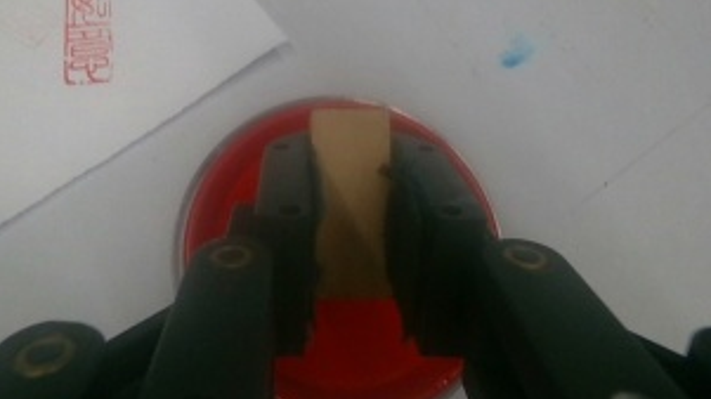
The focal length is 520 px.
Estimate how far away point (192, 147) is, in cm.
13.9
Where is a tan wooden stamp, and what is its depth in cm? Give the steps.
Location: (350, 199)
Endpoints: (350, 109), (350, 298)
Apparent size = 298 - 109 = 189 px
Actual size: about 3.5 cm
Distance from the camera = focal length * actual size / apparent size = 520 * 3.5 / 189 = 9.6 cm
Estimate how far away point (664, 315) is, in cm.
13.8
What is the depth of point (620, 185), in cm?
14.8
